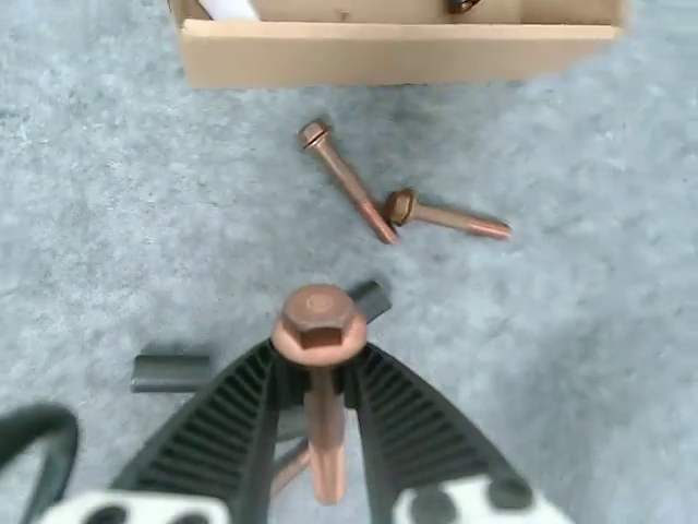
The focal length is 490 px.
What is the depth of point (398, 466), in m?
0.086
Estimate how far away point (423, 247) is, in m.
0.277
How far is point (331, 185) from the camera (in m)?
0.261
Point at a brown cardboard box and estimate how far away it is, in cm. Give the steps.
Position in the image: (381, 51)
Opposite edges: (180, 44), (609, 44)
Size in the image = 609 - 180 = 429 px
Physical size ≈ 18.5 cm
Depth = focal length * physical size / size in the image = 490 * 18.5 / 429 = 21.1 cm
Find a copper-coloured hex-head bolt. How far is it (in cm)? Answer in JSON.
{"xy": [319, 328], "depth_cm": 11.3}
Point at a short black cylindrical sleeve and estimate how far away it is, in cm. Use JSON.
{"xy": [170, 371], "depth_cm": 23.2}
